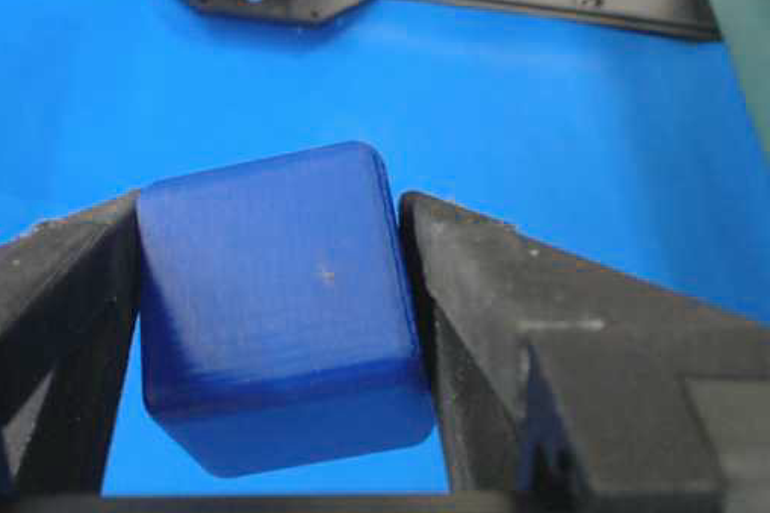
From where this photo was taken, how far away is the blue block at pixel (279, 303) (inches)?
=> 5.1 inches
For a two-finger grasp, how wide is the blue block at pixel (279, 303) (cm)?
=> 3.6 centimetres
